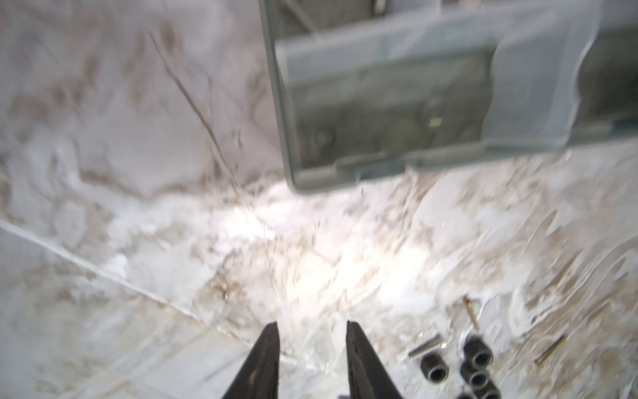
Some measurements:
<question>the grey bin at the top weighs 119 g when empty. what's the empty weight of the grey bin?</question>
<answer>119 g</answer>
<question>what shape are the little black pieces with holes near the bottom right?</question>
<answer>they're short, hollow cylinders.</answer>
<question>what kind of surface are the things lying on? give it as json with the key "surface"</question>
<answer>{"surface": "pale marble-patterned surface"}</answer>
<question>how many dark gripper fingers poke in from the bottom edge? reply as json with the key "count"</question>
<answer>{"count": 2}</answer>
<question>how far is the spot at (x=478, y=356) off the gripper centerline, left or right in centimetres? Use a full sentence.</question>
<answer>With respect to the gripper tips, the lateral displacement of the spot at (x=478, y=356) is 15.6cm right.</answer>
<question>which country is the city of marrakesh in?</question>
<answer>morocco</answer>
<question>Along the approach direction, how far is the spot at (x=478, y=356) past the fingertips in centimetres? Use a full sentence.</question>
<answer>The approach-axis offset between the TCP and the spot at (x=478, y=356) is 6.9cm.</answer>
